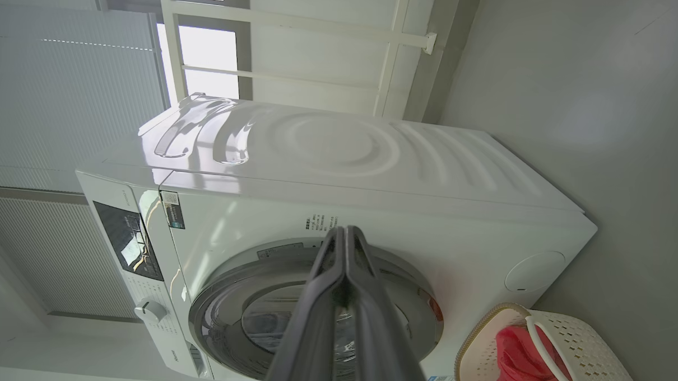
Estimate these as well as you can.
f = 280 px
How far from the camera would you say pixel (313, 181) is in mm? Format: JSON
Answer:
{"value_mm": 440}
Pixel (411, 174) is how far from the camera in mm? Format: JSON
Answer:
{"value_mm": 504}
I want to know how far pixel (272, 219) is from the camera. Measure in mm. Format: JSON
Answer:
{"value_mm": 408}
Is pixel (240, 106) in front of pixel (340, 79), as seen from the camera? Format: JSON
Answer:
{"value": true}
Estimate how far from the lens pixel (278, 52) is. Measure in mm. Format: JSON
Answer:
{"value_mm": 1271}
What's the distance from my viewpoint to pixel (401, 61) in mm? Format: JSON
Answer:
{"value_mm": 1278}
